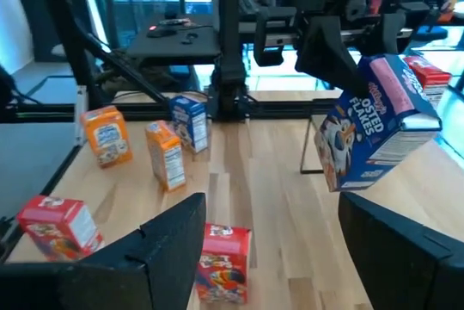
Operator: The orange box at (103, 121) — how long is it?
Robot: approx. 12.9 cm
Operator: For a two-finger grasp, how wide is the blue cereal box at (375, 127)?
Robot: approx. 8.1 cm
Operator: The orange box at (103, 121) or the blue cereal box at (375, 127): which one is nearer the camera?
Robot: the blue cereal box
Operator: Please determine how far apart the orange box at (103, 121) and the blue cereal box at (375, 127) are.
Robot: approx. 53.1 cm
